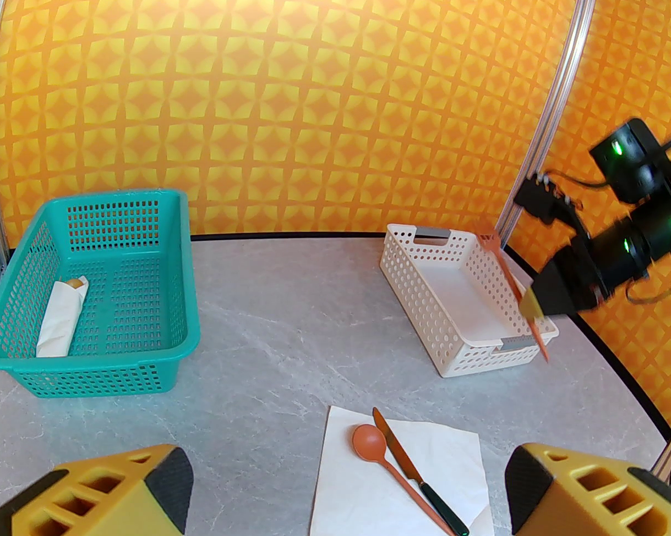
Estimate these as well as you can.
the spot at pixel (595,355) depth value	59.9 cm
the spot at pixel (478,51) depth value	61.6 cm
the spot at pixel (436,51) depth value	59.4 cm
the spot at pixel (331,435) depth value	37.8 cm
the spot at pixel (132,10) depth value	37.3 cm
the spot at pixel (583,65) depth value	64.8 cm
